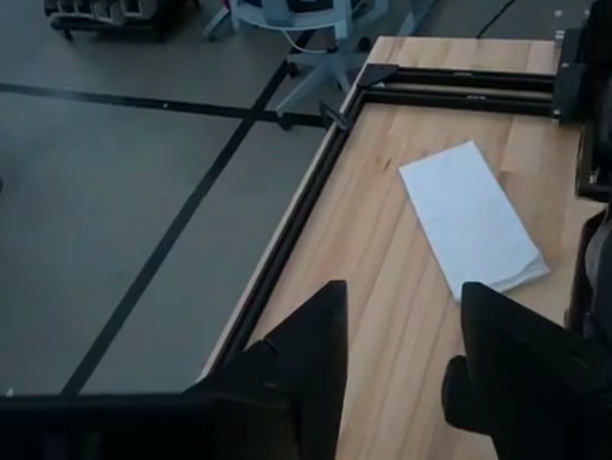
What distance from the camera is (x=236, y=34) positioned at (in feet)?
9.055

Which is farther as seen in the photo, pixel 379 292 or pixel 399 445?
pixel 379 292

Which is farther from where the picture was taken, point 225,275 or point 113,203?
point 113,203

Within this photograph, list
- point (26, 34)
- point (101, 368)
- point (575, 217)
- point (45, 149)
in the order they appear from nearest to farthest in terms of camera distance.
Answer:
point (575, 217), point (101, 368), point (45, 149), point (26, 34)

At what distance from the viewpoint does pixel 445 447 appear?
446mm

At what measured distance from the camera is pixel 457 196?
0.607 metres

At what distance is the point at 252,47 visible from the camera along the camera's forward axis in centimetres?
263.5

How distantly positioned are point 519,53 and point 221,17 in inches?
96.27

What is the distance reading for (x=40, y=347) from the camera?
5.983ft

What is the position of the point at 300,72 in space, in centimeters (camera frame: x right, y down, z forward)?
(-2.4, -80.4, 235.6)

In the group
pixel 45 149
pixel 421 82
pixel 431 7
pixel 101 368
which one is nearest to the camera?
pixel 421 82

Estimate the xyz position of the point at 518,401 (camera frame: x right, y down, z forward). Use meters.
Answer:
(0.036, 0.029, 0.073)

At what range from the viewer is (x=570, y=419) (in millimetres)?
58

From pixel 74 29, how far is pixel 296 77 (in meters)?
1.670

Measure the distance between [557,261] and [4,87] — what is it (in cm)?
355.4

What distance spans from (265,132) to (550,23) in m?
1.485

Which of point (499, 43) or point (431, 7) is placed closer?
point (499, 43)

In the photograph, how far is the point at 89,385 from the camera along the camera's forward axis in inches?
65.25

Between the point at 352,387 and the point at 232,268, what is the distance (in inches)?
51.01

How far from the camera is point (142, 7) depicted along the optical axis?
2746mm

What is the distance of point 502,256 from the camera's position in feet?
1.737

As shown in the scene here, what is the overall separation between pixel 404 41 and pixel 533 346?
874 millimetres

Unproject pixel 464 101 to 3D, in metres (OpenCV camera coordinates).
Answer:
(0.252, -0.205, 0.701)
